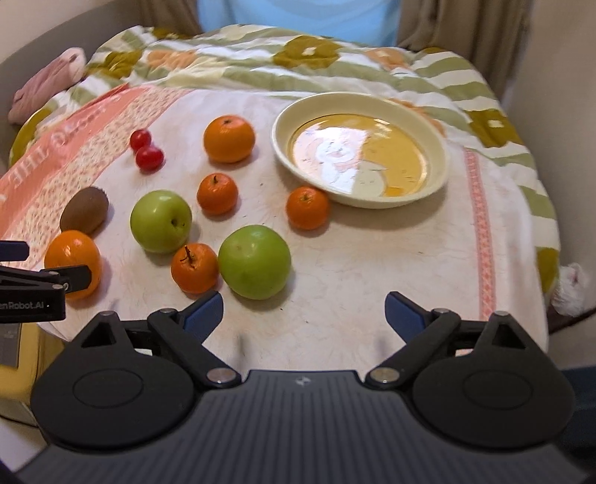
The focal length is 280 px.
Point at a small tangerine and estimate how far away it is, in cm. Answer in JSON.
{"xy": [194, 268], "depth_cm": 18.9}
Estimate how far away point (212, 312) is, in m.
0.117
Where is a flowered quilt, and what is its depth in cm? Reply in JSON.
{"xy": [335, 63], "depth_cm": 77.7}
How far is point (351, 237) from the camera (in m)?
0.241
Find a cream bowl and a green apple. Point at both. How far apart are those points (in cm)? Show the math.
Cream bowl: pixel (443, 164), depth: about 26.3 cm
Green apple: pixel (254, 261), depth: about 17.7 cm
Offset across the image: about 20.1 cm
Depth offset = 26.3 - 17.7 = 8.6 cm
Distance = sqrt(offset across the image^2 + depth offset^2) = sqrt(20.1^2 + 8.6^2) = 21.9 cm
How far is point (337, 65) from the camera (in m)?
0.771
